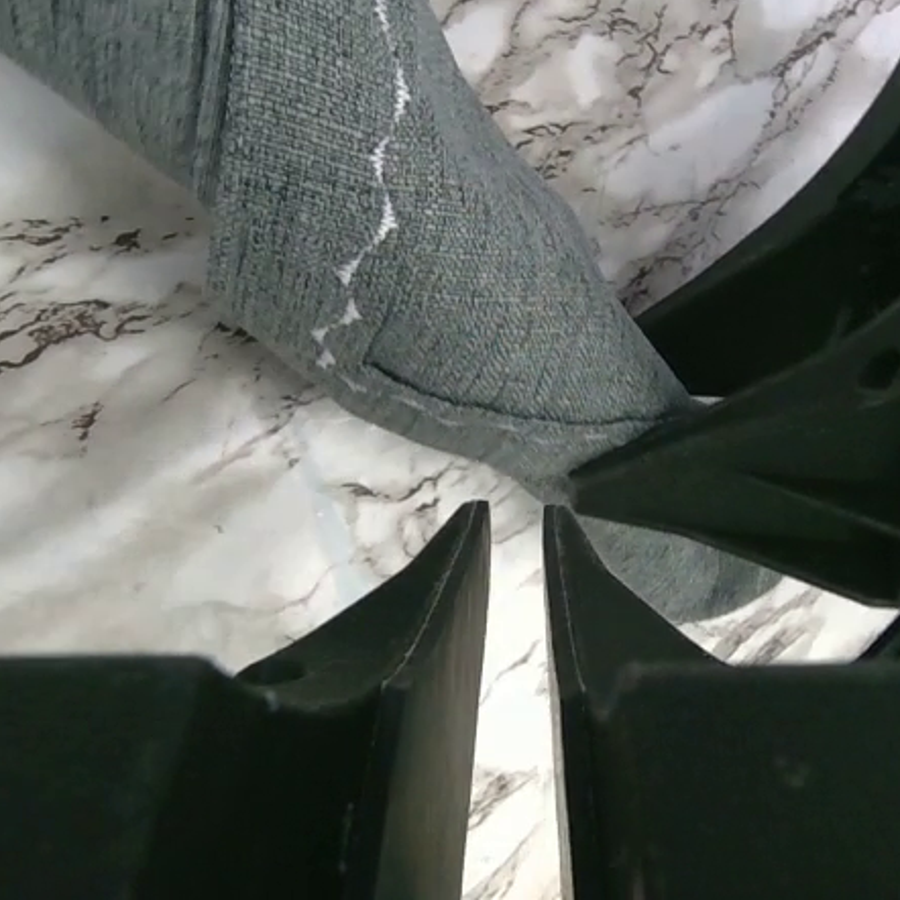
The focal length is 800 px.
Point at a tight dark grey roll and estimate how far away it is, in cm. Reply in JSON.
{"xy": [269, 60], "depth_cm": 11.4}
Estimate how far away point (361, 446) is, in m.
0.20
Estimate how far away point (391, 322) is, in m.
0.15
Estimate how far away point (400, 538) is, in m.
0.21
